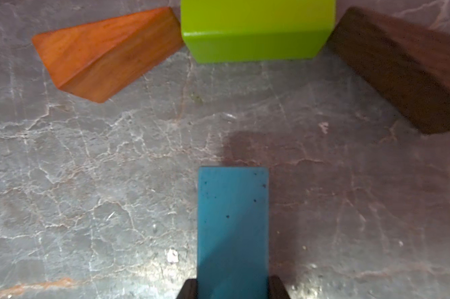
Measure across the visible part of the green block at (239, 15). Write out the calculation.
Physical size ≈ 6.1 cm
Edge pixels: (180, 15), (335, 15)
Size in the image = 335 - 180 = 155 px
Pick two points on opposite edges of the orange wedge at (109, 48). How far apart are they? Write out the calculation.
Physical size ≈ 3.4 cm
Edge pixels: (103, 20), (119, 91)
Size in the image = √((119 - 103)² + (91 - 20)²) = 73 px
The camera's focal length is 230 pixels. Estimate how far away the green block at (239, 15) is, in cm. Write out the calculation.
Distance = focal length × physical size / size in the image = 230 × 6.1 / 155 = 9.1 cm
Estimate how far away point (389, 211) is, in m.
0.113
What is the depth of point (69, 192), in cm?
13.1
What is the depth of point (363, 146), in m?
0.114
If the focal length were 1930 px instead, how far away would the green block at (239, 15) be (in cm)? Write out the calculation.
Distance = focal length × physical size / size in the image = 1930 × 6.1 / 155 = 76.0 cm
